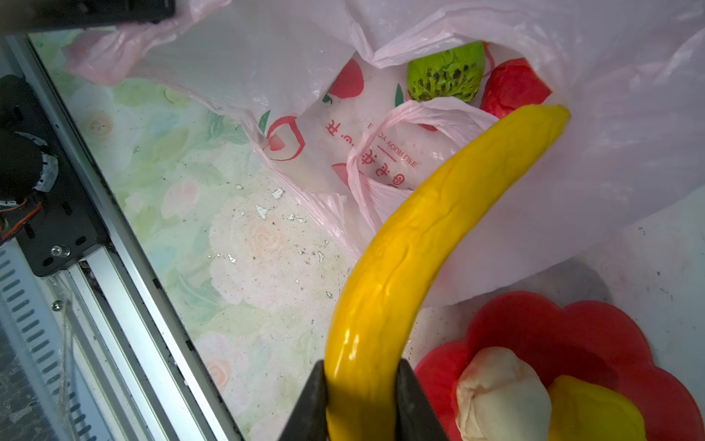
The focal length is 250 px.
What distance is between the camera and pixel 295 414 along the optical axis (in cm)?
6.6

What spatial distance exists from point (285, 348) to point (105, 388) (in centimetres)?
18.3

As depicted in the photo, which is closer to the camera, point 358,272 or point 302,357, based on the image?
point 358,272

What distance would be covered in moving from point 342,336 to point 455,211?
0.185 feet

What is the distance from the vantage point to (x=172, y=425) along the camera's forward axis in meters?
0.245

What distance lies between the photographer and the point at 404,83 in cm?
28.2

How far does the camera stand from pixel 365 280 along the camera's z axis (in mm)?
84

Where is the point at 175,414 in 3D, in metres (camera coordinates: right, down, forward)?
(-0.182, 0.172, 0.245)

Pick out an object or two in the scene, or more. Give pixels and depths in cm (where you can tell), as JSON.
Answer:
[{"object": "green textured ball", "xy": [446, 72], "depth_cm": 22.1}, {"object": "red flower-shaped dish", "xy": [572, 324], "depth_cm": 22.4}, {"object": "yellow banana", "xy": [419, 236], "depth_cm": 8.5}, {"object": "red apple-like fruit", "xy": [511, 85]}, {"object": "cream lumpy fruit", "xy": [499, 390], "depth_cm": 19.2}]

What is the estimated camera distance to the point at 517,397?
18.8 centimetres

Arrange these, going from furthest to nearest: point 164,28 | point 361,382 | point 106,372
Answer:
point 106,372 > point 164,28 > point 361,382

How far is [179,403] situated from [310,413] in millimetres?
271

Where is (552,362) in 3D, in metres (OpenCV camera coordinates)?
(0.189, 0.121, 0.242)

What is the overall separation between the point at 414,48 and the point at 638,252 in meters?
0.334

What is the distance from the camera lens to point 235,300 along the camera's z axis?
256mm

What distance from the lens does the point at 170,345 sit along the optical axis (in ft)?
0.818

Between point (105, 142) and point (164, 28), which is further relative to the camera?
point (105, 142)

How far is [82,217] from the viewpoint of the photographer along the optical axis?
0.249m
